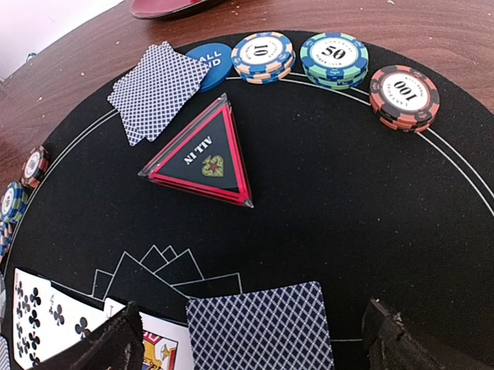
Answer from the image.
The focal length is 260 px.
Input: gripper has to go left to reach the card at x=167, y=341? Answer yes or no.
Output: yes
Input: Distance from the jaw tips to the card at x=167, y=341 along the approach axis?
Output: 5 millimeters
